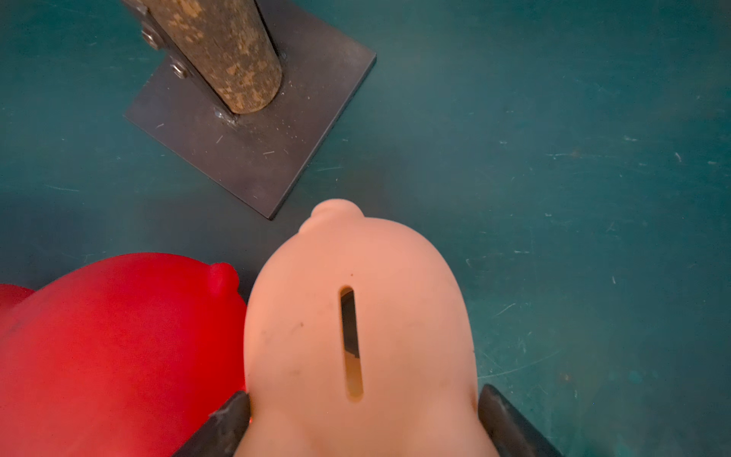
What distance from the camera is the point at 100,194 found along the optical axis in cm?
19.1

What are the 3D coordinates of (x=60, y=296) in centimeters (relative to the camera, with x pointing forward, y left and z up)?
(10.0, 11.9, -2.2)

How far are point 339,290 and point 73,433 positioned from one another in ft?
0.32

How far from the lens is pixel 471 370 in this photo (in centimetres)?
8.2

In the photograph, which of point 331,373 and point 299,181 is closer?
point 331,373

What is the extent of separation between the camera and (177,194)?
0.618ft

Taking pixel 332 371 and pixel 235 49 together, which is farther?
pixel 235 49

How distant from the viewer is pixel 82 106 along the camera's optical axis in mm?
199

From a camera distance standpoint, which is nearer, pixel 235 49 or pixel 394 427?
pixel 394 427

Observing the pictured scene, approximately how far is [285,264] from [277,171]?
4.53 inches

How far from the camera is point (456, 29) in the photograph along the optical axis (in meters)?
0.19

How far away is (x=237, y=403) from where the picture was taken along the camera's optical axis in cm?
8.3

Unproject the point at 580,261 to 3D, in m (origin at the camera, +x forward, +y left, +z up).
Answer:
(0.171, -0.147, -0.016)

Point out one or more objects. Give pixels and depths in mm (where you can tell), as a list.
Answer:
- peach-pink piggy bank (356, 317)
- dark metal base plate (253, 146): 187 mm
- red piggy bank (118, 336): 98 mm

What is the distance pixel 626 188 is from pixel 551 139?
0.192ft

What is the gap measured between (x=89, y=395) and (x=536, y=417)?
22.6cm

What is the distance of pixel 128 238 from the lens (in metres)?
0.19

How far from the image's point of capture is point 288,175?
184 mm
